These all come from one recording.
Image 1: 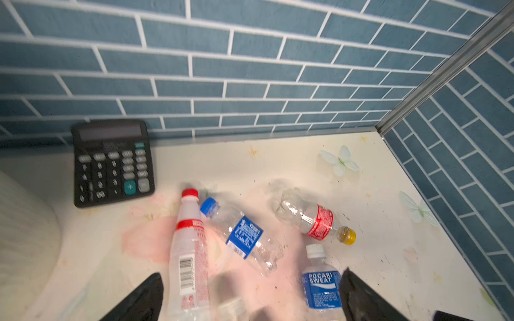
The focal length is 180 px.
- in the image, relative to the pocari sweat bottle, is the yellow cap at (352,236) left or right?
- right
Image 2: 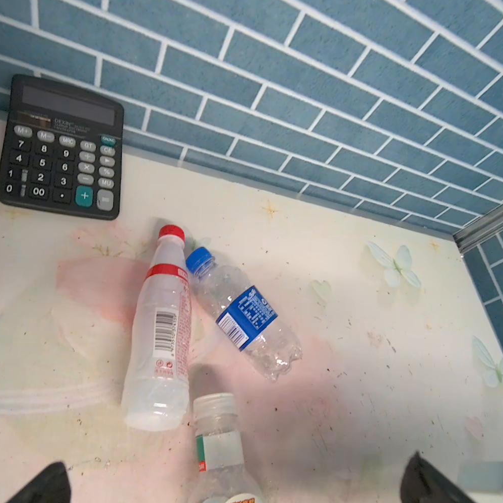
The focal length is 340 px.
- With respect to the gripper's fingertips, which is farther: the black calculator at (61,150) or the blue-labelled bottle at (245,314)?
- the black calculator
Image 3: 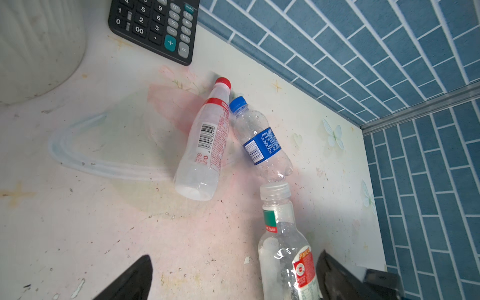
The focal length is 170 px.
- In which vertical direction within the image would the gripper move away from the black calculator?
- down
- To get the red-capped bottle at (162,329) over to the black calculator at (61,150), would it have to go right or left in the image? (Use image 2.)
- left
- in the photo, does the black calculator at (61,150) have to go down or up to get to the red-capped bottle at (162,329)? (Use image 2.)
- down
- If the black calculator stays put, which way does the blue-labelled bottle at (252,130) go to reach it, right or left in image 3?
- left
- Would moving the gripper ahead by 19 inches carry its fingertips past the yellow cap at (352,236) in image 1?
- yes
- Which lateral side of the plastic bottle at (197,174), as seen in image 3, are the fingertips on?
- right
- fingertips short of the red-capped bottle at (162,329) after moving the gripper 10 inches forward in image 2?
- no
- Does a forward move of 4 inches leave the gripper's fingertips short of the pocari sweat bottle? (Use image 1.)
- yes
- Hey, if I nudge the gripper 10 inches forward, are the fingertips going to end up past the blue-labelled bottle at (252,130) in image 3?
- yes
